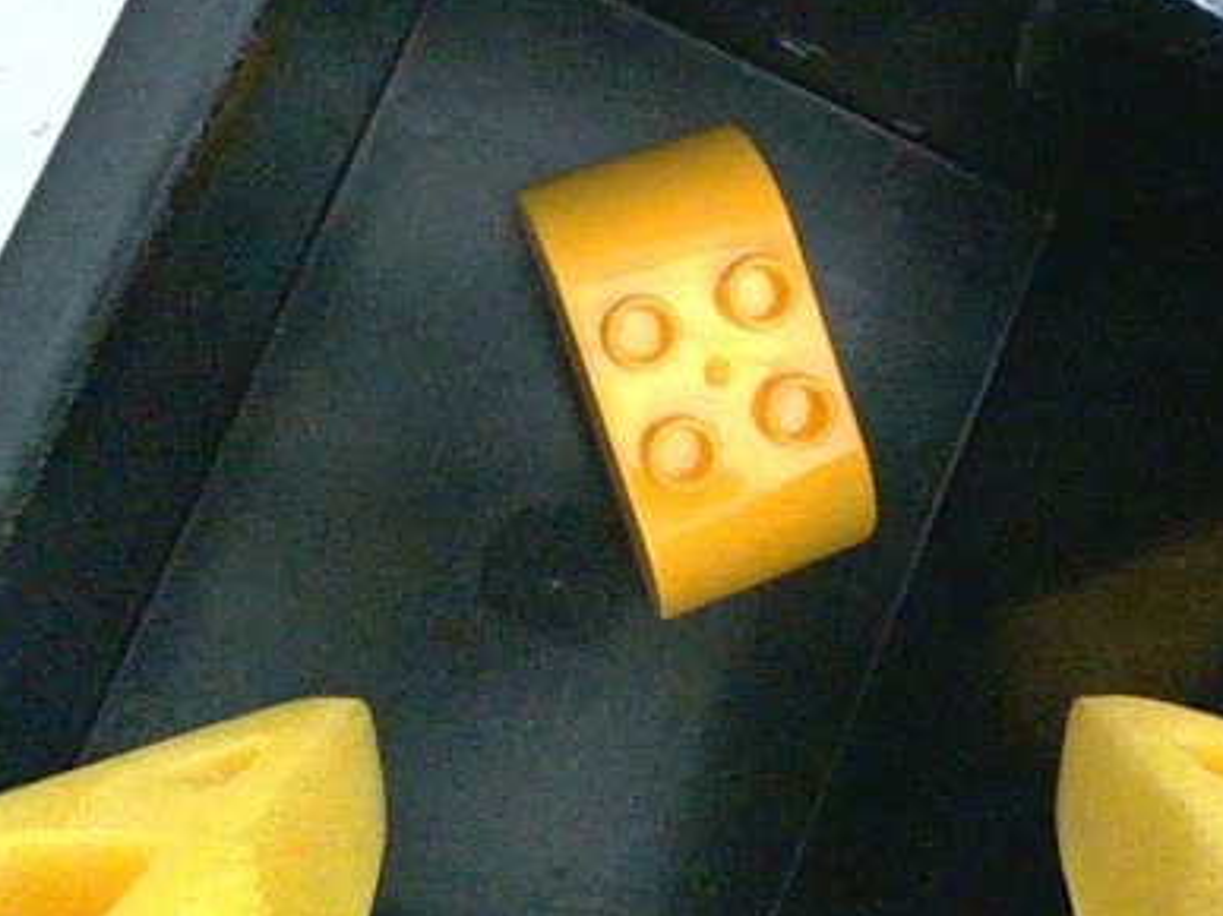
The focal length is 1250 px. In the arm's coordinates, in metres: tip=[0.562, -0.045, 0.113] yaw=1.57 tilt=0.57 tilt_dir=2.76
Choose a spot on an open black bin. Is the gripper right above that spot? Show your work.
Open black bin: at (134, 260)
Where the gripper would land: (576, 587)
Gap right in the picture ≈ -0.044 m
Gap up in the picture ≈ 0.039 m
Picture right, in the arm's axes = (cos(yaw), sin(yaw)) = (cos(1.57), sin(1.57)) = (0.001, 1.000)
Picture up, in the arm's axes = (-sin(yaw), cos(yaw)) = (-1.000, 0.001)
Move = gap right × picture right + gap up × picture up = -0.044 × (0.001, 1.000) + 0.039 × (-1.000, 0.001) = (-0.039, -0.044) m
New position = tip + move = (0.562, -0.045) + (-0.039, -0.044) = (0.523, -0.089) m
Length of the move = √((-0.039)² + (-0.044)²) = 0.059 m
Lined up (within 0.02 m)? 0.059 ≥ 0.02, so no
